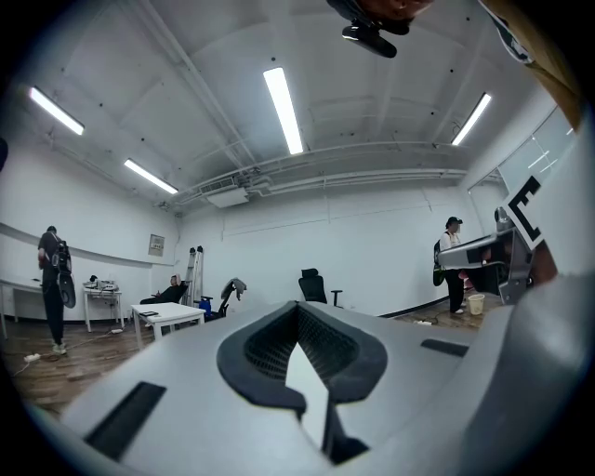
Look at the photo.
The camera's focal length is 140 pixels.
(1) Of the office chair at [313, 285] and the ceiling light at [283, 111], which is a longer way from the camera?
Solution: It would be the office chair.
(2) camera to the spot at pixel [172, 204] distance pls
Solution: It's roughly 3.06m from the lens.
(3) For this image, determine the depth of the spot at pixel [313, 271].
Solution: The spot at pixel [313, 271] sits about 2.61m away.
(4) Need depth of the spot at pixel [175, 232] from the camera.
Solution: It's 3.45m away.
(5) how far is the ceiling light at [283, 111] from the spot at pixel [313, 271] in real life
Solution: Looks like 2.54m.
